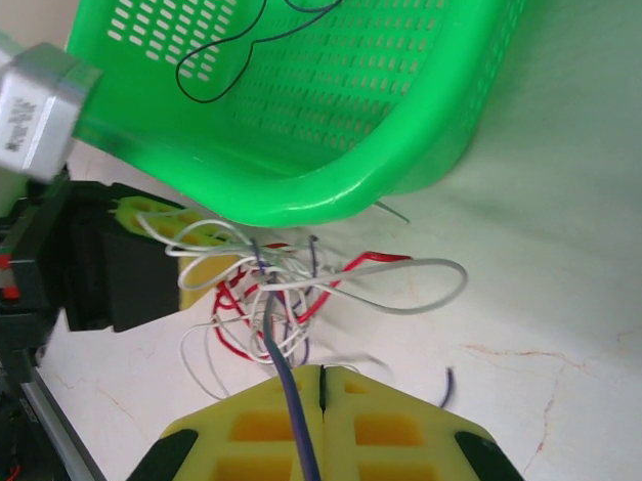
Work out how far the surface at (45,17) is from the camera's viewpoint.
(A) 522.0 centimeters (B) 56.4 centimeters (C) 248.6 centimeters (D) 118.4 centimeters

B

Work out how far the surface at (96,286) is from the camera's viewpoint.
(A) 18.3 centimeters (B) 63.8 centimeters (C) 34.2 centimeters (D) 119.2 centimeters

A

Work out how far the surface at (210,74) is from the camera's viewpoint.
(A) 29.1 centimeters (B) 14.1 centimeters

A

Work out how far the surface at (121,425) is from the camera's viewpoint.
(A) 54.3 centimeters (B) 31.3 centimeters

B

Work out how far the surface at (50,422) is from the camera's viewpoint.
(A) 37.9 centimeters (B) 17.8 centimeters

A

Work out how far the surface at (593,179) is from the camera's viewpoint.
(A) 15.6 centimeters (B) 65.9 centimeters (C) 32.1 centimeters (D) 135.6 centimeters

A

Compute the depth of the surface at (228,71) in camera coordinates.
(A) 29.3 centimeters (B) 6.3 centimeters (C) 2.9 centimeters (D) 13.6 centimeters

A

